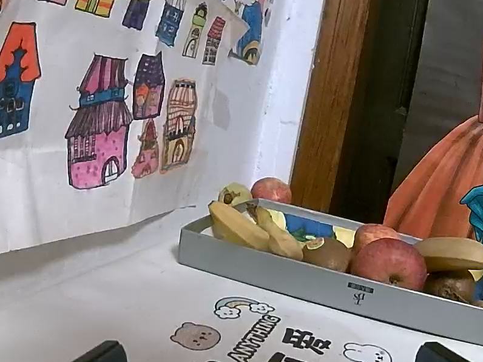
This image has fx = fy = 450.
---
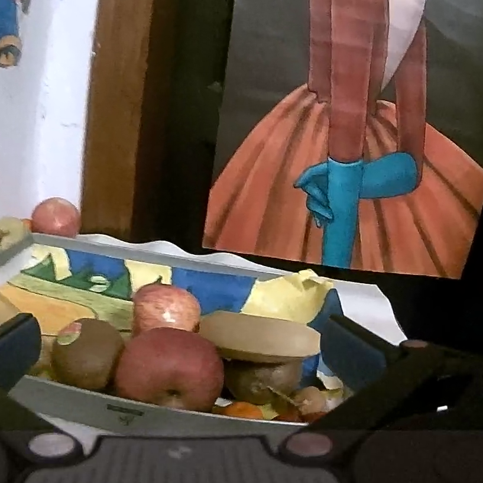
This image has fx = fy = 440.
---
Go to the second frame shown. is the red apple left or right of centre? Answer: left
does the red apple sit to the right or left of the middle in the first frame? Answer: right
